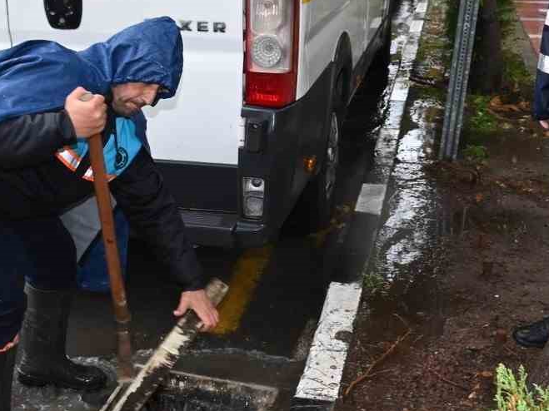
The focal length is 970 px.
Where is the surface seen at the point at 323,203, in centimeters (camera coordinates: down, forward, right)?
(-1, 535, 27)

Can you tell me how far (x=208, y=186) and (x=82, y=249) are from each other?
685 mm

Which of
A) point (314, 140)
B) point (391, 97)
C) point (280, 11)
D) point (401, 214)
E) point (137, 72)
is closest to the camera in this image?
point (137, 72)

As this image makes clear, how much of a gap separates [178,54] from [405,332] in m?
1.81

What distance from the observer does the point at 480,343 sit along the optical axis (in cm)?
399

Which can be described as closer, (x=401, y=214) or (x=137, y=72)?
(x=137, y=72)

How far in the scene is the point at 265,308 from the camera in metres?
4.58

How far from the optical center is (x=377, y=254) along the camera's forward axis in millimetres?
4976

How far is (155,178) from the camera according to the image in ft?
10.5

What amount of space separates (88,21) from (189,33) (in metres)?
0.42

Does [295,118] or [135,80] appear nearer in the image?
[135,80]

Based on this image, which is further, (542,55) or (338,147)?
(338,147)

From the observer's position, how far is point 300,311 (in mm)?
4557

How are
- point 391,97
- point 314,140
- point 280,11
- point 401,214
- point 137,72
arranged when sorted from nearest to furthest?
point 137,72
point 280,11
point 314,140
point 401,214
point 391,97

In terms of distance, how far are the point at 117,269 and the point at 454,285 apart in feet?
6.32

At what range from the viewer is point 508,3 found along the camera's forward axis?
1276cm

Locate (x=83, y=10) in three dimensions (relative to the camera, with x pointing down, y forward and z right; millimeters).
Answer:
(-778, 3811, -760)

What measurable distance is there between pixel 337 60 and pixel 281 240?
3.47ft

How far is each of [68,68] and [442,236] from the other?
9.50 feet

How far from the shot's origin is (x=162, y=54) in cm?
275

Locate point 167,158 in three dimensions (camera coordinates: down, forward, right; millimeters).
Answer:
(-195, 3981, -440)

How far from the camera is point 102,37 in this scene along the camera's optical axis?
3844 mm

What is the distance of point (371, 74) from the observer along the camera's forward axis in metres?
9.16
